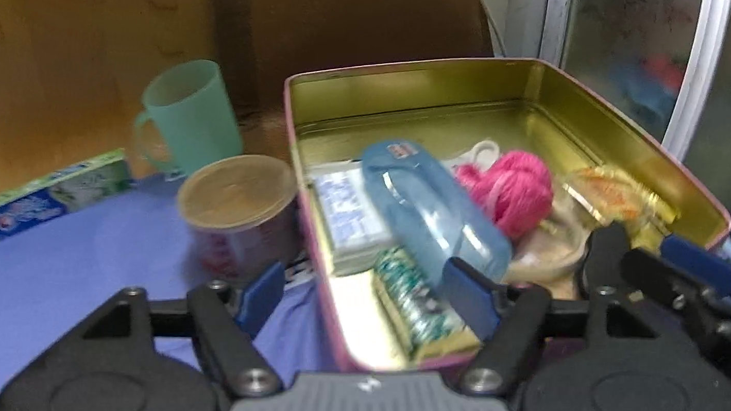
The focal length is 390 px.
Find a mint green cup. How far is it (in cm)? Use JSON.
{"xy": [190, 116], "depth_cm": 31.7}
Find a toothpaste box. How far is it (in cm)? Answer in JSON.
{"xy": [56, 191], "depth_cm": 30.1}
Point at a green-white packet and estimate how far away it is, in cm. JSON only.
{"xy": [417, 302], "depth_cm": 20.6}
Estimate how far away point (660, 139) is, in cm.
44.2
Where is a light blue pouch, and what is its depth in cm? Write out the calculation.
Pixel: (432, 209)
Edge pixels: (398, 244), (464, 189)
Size in pixels = √((464 - 398)² + (244 - 189)²) = 86 px
Physical size ≈ 5.6 cm
Distance from the camera = focal length × physical size / size in pixels = 390 × 5.6 / 86 = 25.4 cm
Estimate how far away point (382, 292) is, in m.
0.230
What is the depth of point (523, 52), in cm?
59.9
